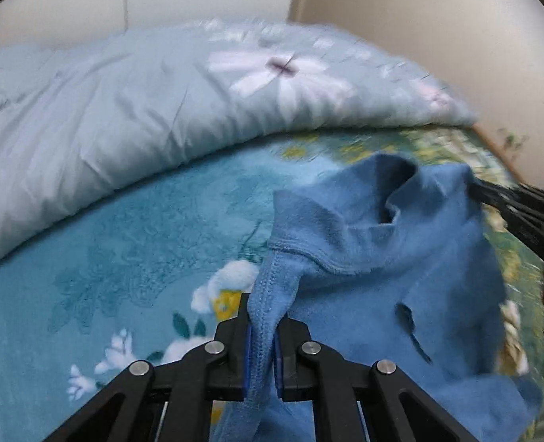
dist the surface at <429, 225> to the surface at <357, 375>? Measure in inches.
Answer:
6.6
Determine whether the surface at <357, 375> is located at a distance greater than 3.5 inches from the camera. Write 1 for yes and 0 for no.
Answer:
0
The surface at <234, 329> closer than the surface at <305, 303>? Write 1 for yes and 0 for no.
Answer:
1
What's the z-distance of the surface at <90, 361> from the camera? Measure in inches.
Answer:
5.2
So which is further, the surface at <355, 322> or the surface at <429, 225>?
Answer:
surface at <429, 225>
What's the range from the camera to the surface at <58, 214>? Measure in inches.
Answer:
7.1
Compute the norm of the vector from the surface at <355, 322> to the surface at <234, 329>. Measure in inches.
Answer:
3.8
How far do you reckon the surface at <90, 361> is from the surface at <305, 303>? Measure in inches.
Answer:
7.1
